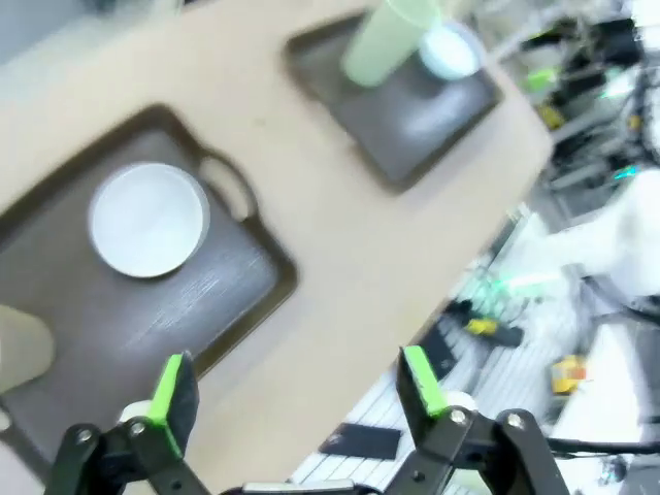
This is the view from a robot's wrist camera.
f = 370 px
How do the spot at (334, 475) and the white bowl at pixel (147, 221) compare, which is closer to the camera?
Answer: That would be the white bowl at pixel (147, 221).
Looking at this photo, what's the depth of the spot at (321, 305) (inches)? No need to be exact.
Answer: Its depth is about 18 in.
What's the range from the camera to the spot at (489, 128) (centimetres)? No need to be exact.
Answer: About 65 cm from the camera.
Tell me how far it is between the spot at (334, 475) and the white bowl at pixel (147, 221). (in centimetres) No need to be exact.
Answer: Approximately 49 cm.
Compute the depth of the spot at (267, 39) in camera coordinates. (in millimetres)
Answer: Somewhere near 504 mm.
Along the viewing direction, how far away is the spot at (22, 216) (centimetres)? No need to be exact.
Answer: That's 33 cm.
